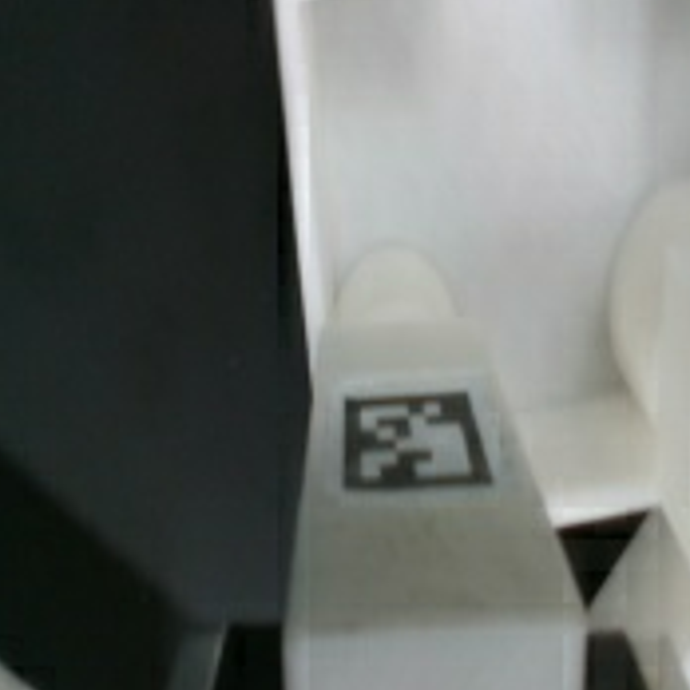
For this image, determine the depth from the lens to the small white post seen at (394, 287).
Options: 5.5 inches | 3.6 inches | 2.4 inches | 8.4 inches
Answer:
5.5 inches
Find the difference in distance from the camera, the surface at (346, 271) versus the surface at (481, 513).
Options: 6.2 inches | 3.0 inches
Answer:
3.0 inches
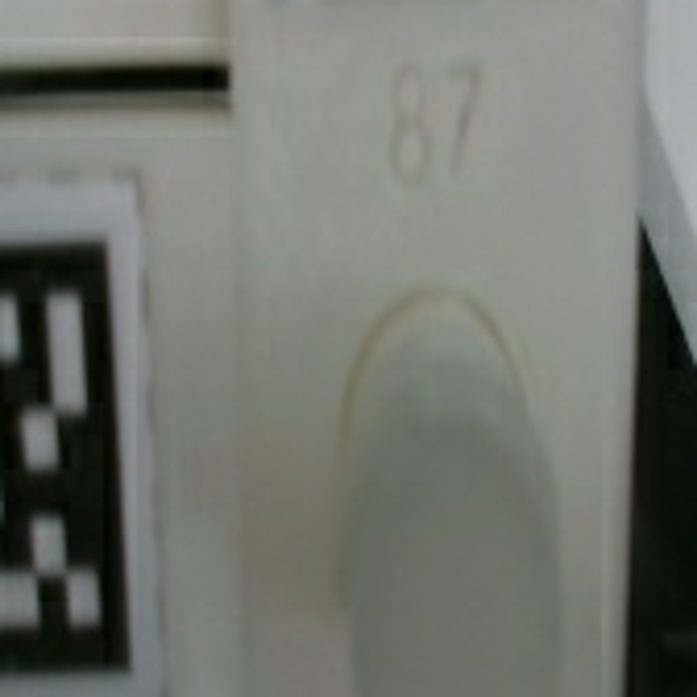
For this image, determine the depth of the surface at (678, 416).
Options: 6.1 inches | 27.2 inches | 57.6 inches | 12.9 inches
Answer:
6.1 inches
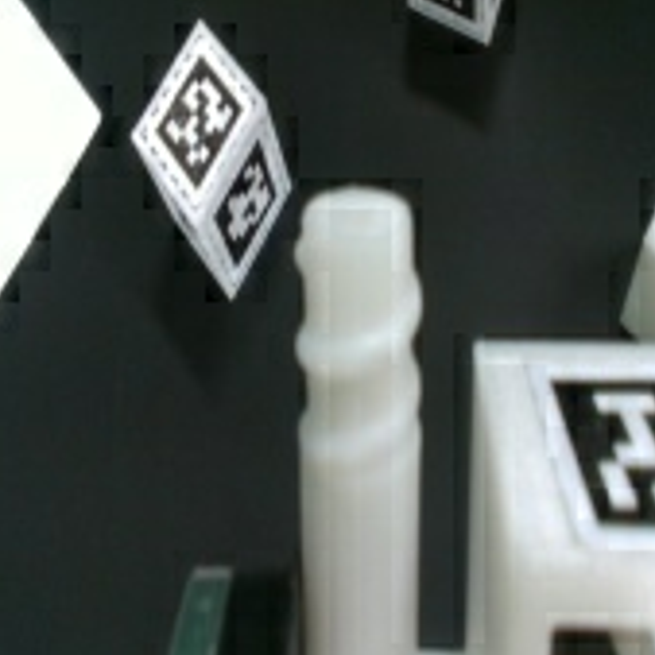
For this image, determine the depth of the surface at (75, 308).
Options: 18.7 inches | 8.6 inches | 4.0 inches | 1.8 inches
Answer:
8.6 inches
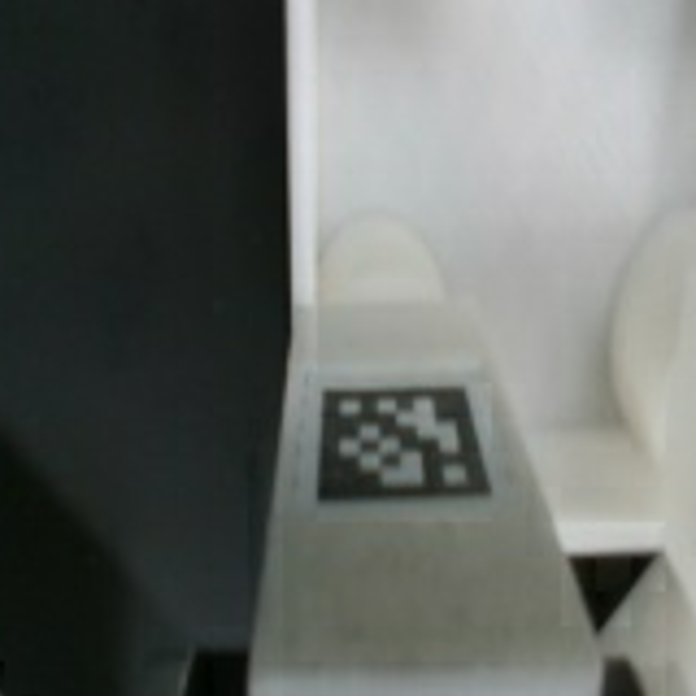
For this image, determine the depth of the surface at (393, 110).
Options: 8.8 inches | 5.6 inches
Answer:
5.6 inches
